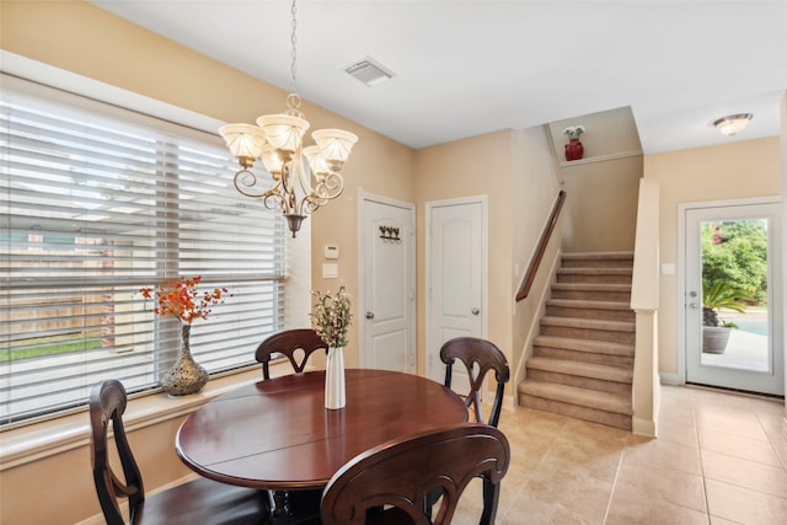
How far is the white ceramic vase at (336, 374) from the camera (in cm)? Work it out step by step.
Edge pixels: (335, 347), (334, 410)
Physical span ≈ 26.6 cm
Apparent span = √((335 - 334)² + (410 - 347)²) = 63 px
Focal length ≈ 370 px
Distance from the camera = focal length · physical span / apparent span = 370 · 26.6 / 63 = 156.2 cm
